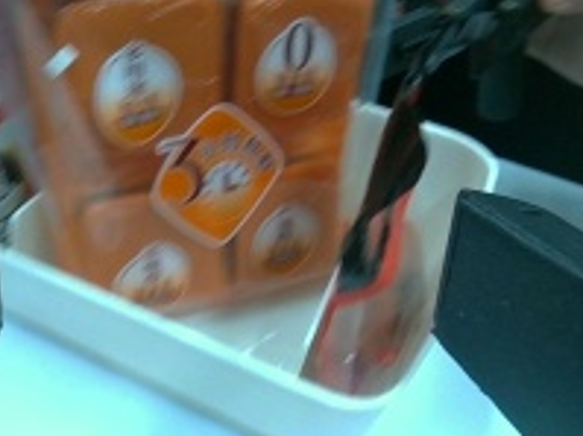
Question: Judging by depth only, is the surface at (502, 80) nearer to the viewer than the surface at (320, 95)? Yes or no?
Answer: No.

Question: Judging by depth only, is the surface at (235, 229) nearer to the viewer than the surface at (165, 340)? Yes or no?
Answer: No.

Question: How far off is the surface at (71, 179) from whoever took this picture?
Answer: 234 mm.

